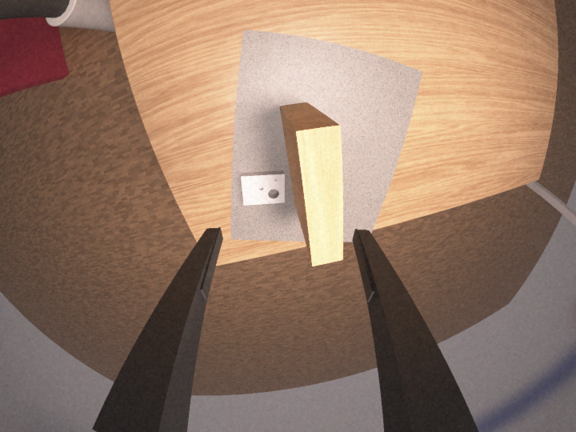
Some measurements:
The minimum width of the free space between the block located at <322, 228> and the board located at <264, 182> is 11 millimeters.
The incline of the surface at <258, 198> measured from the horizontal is 0°.
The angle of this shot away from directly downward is 35°.
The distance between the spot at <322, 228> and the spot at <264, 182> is 178 millimeters.
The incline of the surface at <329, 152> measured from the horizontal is 0°.
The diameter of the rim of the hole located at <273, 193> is 22 millimeters.
